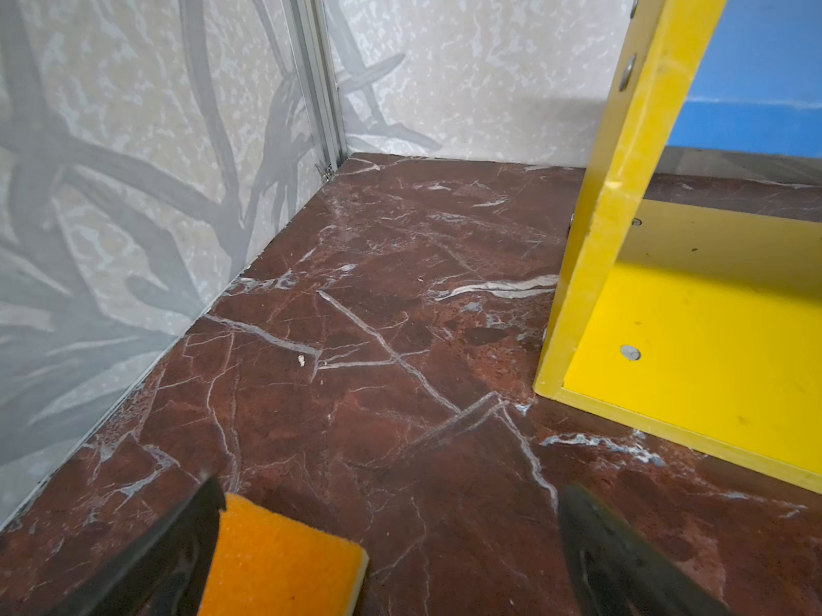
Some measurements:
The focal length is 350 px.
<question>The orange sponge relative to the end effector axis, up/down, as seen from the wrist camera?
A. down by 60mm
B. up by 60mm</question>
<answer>A.</answer>
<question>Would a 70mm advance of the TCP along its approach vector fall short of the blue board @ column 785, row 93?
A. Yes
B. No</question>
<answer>B.</answer>
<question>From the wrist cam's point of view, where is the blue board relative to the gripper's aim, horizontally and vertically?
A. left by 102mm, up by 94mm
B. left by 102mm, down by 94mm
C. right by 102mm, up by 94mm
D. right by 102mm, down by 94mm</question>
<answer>C.</answer>
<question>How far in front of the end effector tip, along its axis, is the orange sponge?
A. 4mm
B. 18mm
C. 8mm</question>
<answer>B.</answer>
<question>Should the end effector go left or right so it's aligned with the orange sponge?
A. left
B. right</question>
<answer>A.</answer>
